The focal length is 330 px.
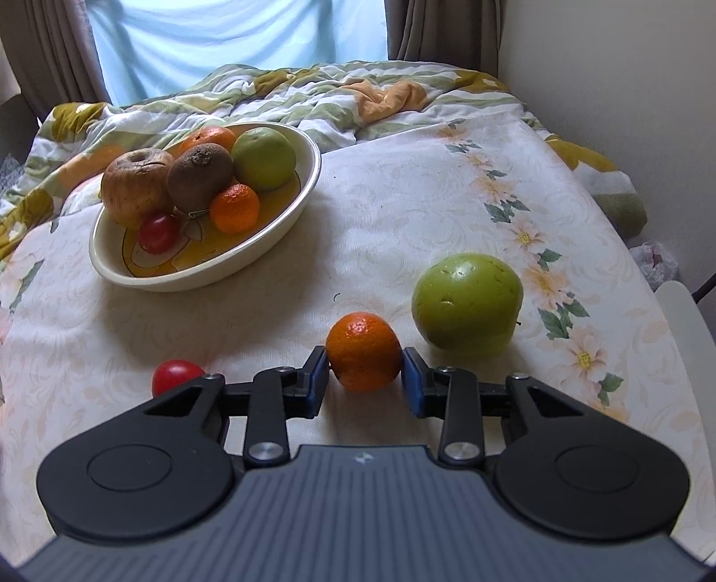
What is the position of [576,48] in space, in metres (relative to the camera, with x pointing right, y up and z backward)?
(0.576, 0.610, -0.597)

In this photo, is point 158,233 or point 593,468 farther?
point 158,233

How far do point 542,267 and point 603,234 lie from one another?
0.066m

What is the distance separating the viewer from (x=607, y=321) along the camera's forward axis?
0.165 metres

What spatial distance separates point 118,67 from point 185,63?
35.1 centimetres

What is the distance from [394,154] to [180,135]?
27.13 inches

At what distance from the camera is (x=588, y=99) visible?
633mm

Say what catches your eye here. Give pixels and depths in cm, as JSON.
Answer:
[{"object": "green apple", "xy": [466, 304], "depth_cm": 13.5}, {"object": "cherry tomato", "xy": [176, 374], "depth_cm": 13.7}, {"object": "wrinkled apple", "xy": [134, 186], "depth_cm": 19.1}, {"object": "brown kiwi-like fruit", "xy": [200, 176], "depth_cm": 19.4}, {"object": "small mandarin", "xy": [364, 352], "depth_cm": 12.2}, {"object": "cream bowl", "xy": [289, 213], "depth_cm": 18.9}]

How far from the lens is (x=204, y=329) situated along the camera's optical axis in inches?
7.10

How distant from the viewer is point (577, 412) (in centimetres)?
6.5

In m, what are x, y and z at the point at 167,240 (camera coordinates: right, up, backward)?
(-0.138, 0.025, -0.207)

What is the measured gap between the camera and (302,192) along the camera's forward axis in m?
0.200

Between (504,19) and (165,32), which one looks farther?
(165,32)

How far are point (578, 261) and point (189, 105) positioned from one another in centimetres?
95.7

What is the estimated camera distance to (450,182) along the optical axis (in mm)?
255

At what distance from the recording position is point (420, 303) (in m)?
0.151

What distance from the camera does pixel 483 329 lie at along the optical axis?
0.438ft

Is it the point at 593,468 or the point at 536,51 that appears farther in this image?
the point at 536,51
